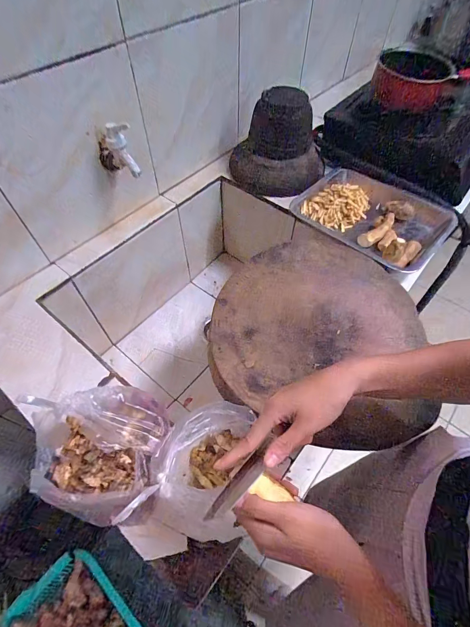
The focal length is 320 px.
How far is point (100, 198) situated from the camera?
0.677 m

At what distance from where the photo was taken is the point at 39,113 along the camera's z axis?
1.656ft

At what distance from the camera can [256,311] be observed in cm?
53.1

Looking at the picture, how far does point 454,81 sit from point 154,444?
1.011 meters

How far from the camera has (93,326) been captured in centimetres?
76.5

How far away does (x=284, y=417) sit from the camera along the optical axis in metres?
0.300

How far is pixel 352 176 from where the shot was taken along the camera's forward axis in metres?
0.804

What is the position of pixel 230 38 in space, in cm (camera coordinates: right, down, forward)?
(-0.9, -60.0, 69.3)

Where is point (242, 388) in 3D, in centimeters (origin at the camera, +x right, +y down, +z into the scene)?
(1.1, 10.9, 45.8)

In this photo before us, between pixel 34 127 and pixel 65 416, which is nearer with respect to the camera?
pixel 65 416

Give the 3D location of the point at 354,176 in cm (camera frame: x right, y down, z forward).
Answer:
(31.1, -35.5, 82.4)

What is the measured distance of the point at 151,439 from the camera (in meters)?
0.421

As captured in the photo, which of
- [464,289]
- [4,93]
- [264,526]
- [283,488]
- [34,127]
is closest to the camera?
[264,526]

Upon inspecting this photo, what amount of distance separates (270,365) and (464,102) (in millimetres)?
895

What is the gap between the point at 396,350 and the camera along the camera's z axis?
0.488 m

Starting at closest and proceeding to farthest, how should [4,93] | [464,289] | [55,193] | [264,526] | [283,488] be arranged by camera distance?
[264,526] → [283,488] → [4,93] → [55,193] → [464,289]

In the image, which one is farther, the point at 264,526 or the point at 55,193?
the point at 55,193

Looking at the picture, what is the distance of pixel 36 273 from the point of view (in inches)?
25.74

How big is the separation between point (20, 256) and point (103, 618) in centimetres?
72.8

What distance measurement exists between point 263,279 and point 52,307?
0.439 metres

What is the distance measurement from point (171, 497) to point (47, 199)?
1.839ft

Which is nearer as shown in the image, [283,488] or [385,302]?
[283,488]

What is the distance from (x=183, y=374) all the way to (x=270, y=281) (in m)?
0.407
